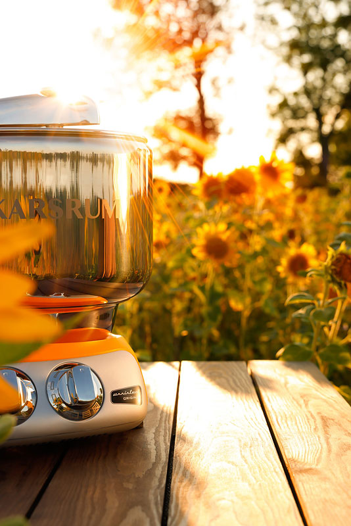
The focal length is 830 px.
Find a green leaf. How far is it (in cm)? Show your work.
Pixel: (295, 353)
Edges: (276, 354), (312, 352)
Apparent span = sqrt((312 - 276)^2 + (354 - 352)^2) = 36 px
Physical span ≈ 6.6 cm
Distance from the camera = focal length * physical span / apparent span = 830 * 6.6 / 36 = 152.2 cm
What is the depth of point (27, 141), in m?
1.057
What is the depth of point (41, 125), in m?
1.071
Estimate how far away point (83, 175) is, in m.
1.075
